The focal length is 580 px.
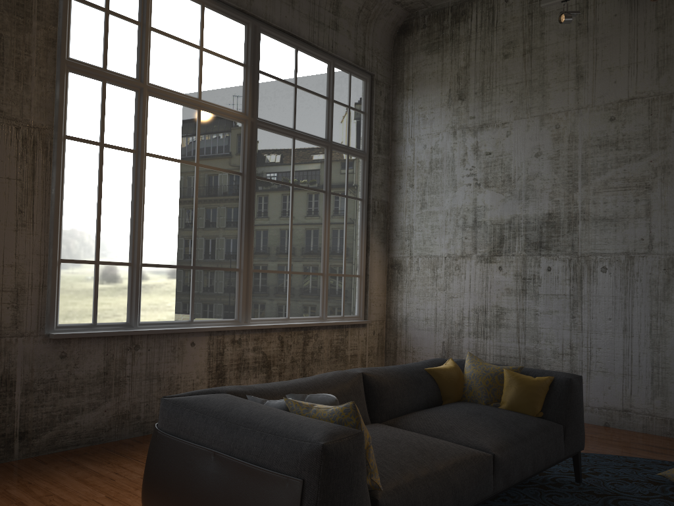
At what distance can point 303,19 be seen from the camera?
6935mm

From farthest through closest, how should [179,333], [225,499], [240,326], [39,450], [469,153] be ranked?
1. [469,153]
2. [240,326]
3. [179,333]
4. [39,450]
5. [225,499]

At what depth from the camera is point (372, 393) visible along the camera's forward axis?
398 cm

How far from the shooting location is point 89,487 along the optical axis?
4.00 meters

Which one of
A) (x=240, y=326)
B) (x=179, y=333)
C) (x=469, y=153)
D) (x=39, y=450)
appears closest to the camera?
(x=39, y=450)

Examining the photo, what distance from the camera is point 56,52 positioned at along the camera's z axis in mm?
4813

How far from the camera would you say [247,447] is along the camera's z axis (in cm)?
255

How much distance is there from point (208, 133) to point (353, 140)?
238 centimetres

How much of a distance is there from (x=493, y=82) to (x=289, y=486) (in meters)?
6.30

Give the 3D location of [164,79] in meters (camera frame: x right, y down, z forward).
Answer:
(-1.66, -1.84, 5.59)

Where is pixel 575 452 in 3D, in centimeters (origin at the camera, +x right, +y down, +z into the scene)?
(173, 131, 424)

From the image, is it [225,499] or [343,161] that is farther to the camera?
[343,161]

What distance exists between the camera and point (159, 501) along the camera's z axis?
2.90 meters

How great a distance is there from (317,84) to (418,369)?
424 centimetres

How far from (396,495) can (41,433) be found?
3336 mm

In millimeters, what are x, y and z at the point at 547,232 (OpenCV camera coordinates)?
(2447, -453, 6788)

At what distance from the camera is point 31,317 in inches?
182

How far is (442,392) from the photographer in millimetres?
4430

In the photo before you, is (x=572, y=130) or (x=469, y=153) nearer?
(x=572, y=130)

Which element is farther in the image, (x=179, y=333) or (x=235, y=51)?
(x=235, y=51)

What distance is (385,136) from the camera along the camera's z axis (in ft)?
27.0

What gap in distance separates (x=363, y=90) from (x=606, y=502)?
5844 millimetres

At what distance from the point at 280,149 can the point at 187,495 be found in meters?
4.72
